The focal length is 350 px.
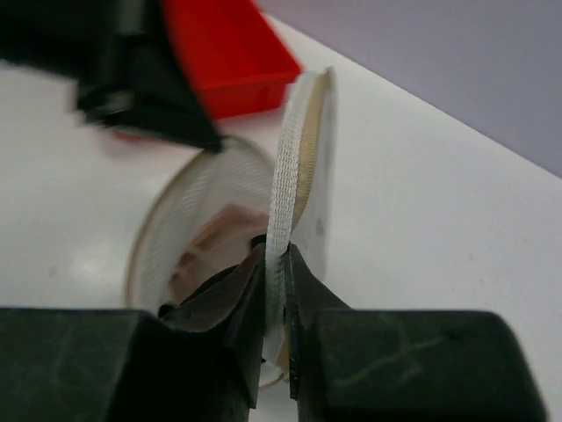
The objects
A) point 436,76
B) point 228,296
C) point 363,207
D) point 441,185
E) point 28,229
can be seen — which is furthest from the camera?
point 436,76

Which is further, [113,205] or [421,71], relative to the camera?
[421,71]

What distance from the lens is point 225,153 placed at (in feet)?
0.93

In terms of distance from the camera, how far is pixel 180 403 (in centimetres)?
4.9

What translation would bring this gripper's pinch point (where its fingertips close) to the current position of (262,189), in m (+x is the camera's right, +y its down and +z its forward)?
(-0.017, -0.035, 0.143)

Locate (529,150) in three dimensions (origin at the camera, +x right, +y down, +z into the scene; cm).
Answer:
(46.0, -11.1, 65.0)

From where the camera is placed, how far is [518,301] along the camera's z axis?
463 millimetres

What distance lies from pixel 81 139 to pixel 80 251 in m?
0.17

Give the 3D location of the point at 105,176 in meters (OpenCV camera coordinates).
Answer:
(-0.228, -0.041, 0.429)

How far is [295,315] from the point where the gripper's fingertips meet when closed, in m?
0.07

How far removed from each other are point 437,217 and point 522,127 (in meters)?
0.29

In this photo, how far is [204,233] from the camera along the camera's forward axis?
0.981ft

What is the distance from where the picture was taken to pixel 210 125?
265mm

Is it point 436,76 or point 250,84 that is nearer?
point 250,84

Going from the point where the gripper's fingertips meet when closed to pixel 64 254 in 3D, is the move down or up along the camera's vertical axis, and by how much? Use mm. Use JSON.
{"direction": "down", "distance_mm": 30}

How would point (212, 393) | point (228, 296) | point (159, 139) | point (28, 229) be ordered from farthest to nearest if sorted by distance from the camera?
point (28, 229), point (159, 139), point (228, 296), point (212, 393)

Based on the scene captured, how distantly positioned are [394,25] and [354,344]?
0.70 meters

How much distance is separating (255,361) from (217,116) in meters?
0.45

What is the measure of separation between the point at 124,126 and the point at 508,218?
56.7cm

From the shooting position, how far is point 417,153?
58.3 centimetres

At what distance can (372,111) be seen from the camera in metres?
0.62

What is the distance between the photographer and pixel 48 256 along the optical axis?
363 mm

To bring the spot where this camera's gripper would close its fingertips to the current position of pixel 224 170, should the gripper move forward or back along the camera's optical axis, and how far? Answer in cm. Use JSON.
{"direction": "forward", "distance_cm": 13.7}

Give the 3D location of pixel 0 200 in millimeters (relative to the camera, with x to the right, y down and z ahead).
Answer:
(-323, -9, 383)

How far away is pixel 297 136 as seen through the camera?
146mm

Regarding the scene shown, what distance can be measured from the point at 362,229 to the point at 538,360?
267 millimetres

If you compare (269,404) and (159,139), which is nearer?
(159,139)
